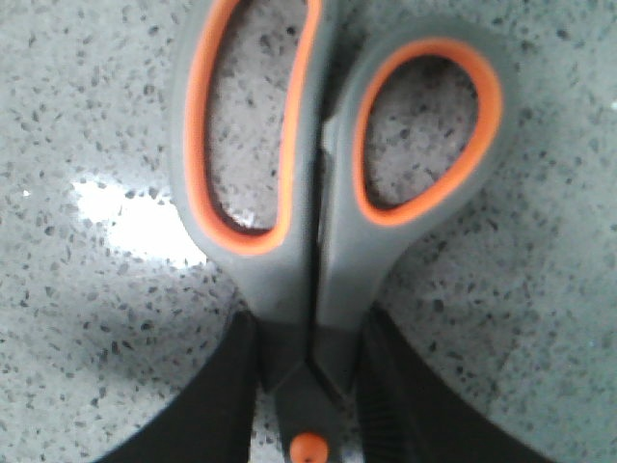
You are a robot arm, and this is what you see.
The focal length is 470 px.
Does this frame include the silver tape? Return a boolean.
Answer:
false
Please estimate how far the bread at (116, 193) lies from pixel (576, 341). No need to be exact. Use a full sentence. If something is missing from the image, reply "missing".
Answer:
missing
Where in the image can you see the orange pivot screw? If something is missing from the image, reply "missing".
Answer:
(308, 449)
